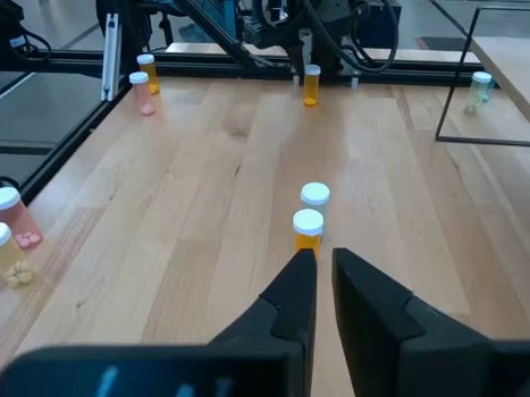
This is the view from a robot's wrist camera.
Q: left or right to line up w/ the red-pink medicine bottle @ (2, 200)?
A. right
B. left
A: B.
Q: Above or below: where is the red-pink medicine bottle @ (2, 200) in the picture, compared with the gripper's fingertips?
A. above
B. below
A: A.
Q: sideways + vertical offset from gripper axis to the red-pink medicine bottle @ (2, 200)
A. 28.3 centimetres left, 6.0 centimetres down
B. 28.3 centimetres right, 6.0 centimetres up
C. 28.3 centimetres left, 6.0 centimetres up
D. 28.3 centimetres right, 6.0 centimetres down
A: A.
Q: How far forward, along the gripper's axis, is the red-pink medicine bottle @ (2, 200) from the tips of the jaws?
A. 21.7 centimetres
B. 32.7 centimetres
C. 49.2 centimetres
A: A.
